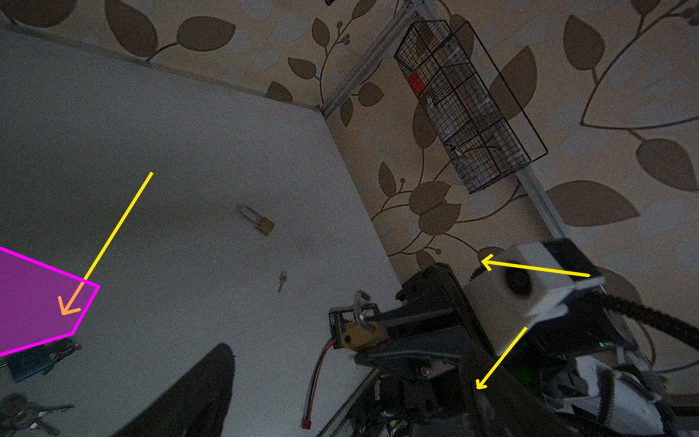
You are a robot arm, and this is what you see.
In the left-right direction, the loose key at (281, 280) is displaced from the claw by 127mm to the left.
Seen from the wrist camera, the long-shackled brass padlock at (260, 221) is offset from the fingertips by 173mm to the left.
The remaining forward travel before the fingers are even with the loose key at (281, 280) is 314mm.
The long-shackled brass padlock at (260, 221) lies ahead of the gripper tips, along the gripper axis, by 377mm.
